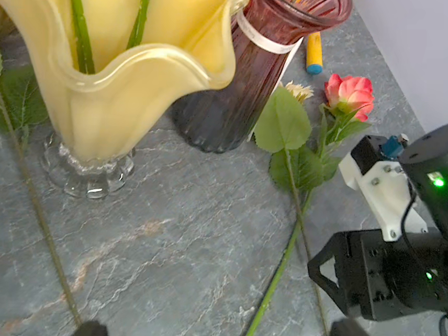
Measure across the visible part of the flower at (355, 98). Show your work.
True span: about 6.6 cm
Edge pixels: (326, 95), (373, 100)
Span in the image = sqrt((373 - 326)^2 + (100 - 95)^2) = 47 px
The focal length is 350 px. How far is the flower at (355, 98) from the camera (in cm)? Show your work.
Distance from the camera = focal length * true span / span in the image = 350 * 6.6 / 47 = 49.1 cm
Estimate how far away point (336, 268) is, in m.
0.292
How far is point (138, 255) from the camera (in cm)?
34.6
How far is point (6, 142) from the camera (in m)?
0.346
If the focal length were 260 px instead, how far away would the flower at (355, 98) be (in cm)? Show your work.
Distance from the camera = focal length * true span / span in the image = 260 * 6.6 / 47 = 36.5 cm
